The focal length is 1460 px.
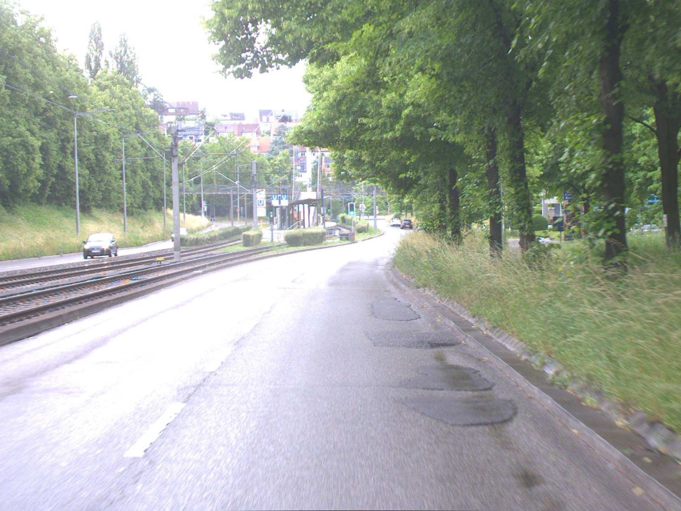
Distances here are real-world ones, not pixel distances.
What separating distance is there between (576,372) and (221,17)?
12224mm

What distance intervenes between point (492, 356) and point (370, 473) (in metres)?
8.58

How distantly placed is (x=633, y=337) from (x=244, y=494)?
12.9 ft

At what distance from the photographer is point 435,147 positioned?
132ft

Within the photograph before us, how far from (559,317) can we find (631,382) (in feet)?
14.4

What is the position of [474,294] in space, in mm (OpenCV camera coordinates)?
(2466, 723, 26869)

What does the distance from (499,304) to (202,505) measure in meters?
13.7

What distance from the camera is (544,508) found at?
8374 mm

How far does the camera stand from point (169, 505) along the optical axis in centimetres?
824

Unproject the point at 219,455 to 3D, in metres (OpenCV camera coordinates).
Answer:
(-0.83, 1.36, 10.00)

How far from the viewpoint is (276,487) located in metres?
8.79

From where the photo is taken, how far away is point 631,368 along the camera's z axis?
431 inches

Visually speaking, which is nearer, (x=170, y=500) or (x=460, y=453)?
(x=170, y=500)

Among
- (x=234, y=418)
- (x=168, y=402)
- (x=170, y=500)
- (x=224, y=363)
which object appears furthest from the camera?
(x=224, y=363)

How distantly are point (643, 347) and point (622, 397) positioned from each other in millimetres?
828

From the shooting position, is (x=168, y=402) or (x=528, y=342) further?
(x=528, y=342)

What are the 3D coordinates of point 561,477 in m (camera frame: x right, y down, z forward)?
(1.41, 1.41, 9.33)

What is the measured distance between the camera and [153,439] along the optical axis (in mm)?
10647

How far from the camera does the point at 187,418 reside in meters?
12.0

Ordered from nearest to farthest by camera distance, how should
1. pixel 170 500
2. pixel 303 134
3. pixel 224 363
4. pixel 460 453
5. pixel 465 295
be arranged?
pixel 170 500 < pixel 460 453 < pixel 224 363 < pixel 465 295 < pixel 303 134

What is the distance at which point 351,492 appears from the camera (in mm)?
8663

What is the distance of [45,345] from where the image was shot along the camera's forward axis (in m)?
19.6

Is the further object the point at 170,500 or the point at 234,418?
the point at 234,418
